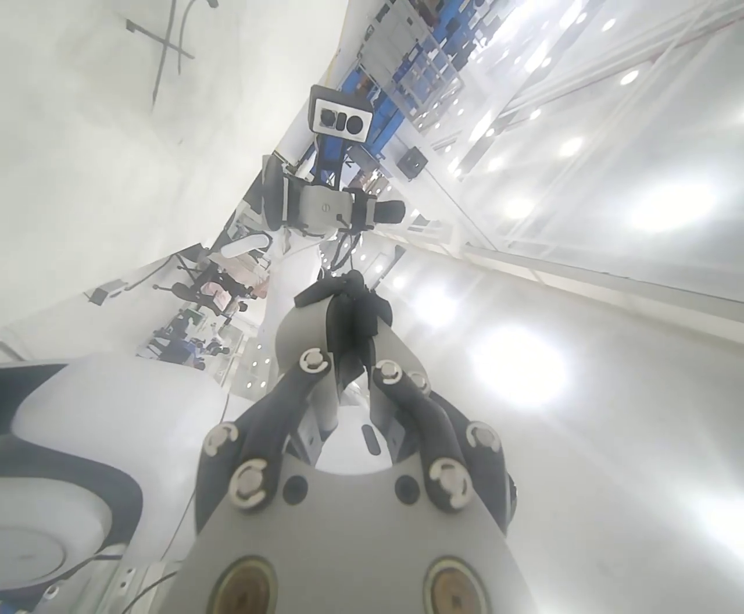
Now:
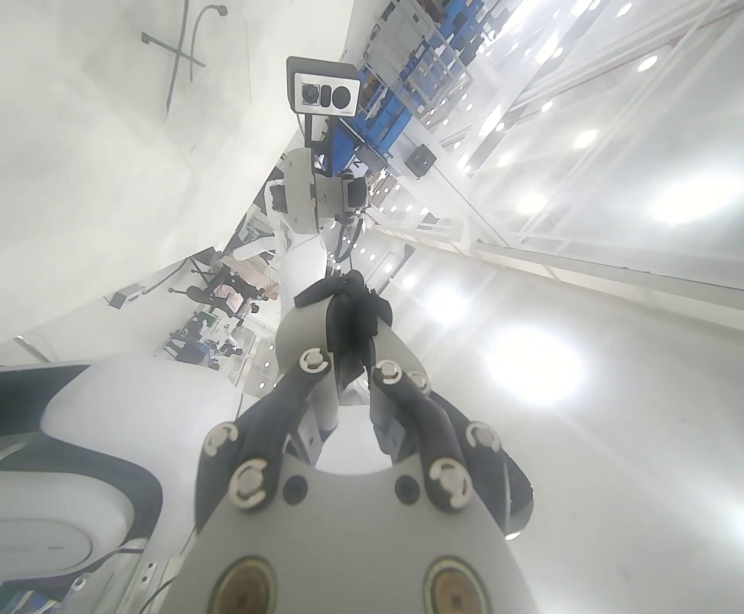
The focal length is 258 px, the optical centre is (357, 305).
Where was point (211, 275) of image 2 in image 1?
[198, 272]
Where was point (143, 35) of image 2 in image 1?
[128, 23]
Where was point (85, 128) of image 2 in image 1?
[63, 117]
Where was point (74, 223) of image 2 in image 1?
[50, 216]
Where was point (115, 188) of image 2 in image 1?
[96, 181]
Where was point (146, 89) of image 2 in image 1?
[131, 79]
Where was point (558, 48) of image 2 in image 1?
[547, 58]
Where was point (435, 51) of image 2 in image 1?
[428, 55]
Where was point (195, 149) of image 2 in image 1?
[182, 143]
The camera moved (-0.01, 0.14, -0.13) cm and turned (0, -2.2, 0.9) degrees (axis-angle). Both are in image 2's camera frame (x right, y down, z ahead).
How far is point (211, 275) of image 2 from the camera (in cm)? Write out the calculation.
In image 1: (198, 272)
Lens distortion: small
Corrected for the turn = (198, 272) rotated by (0, 2.2, -0.9) degrees = (211, 275)
Shift in x = 211 - 211 = 0 px, too small to triangulate
Estimated depth ≈ 363.3 cm
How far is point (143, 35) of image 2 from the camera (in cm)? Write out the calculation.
In image 1: (128, 23)
Lens distortion: small
Corrected for the turn = (128, 23) rotated by (0, 2.2, -0.9) degrees = (141, 36)
Shift in x = 141 - 143 = -2 px, too small to triangulate
Estimated depth ≈ 16.6 cm
